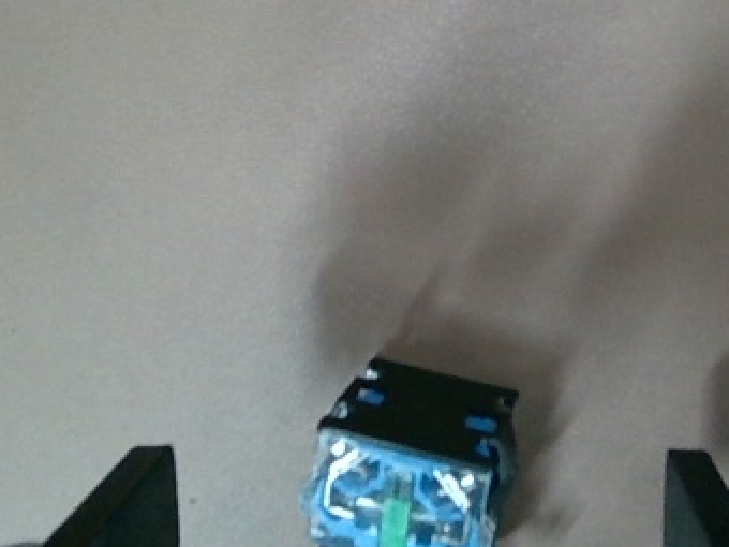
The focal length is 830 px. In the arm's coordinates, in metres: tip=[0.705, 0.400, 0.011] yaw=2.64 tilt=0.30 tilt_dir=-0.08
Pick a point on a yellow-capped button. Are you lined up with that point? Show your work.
Yellow-capped button: at (414, 496)
Spot straight below the gripper: (431, 468)
Offset right in the picture: about 0.005 m, after correcting for the viewing angle (in raw pixels, the point is left of the landing spot)
Offset up in the picture: about 0.010 m, after correcting for the viewing angle (in raw pixels, the point is below the landing spot)
Picture right, in the arm's axes = (cos(yaw), sin(yaw)) = (cos(2.64), sin(2.64)) = (-0.877, 0.481)
Picture up, in the arm's axes = (-sin(yaw), cos(yaw)) = (-0.481, -0.877)
Move = offset right * picture right + offset up * picture up = 0.005 * (-0.877, 0.481) + 0.010 * (-0.481, -0.877) = (-0.009, -0.006) m
Target = tip + move = (0.705, 0.400) + (-0.009, -0.006) = (0.696, 0.394) m
Distance to move = sqrt((-0.009)^2 + (-0.006)^2) = 0.011 m
Lined up (within 0.02 m)? 0.011 < 0.02, so yes
